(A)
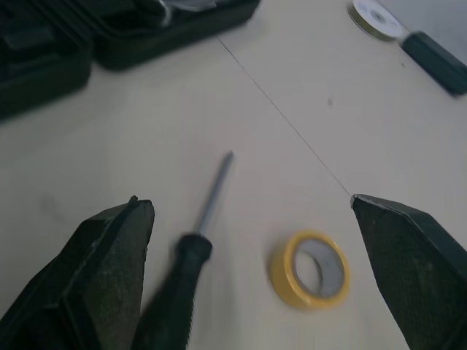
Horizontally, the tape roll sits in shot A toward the right.
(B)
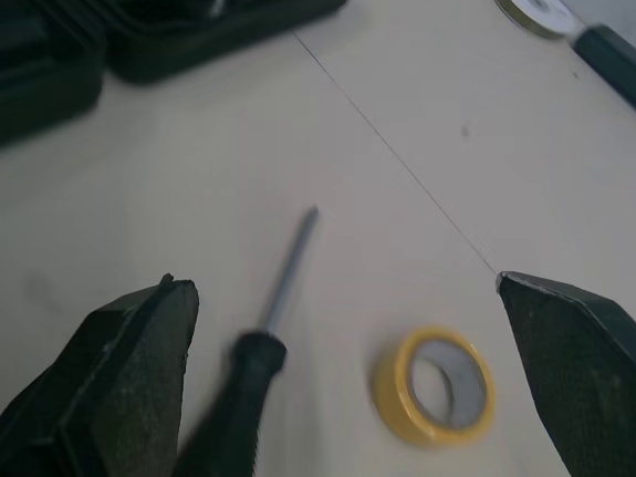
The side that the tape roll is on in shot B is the right.
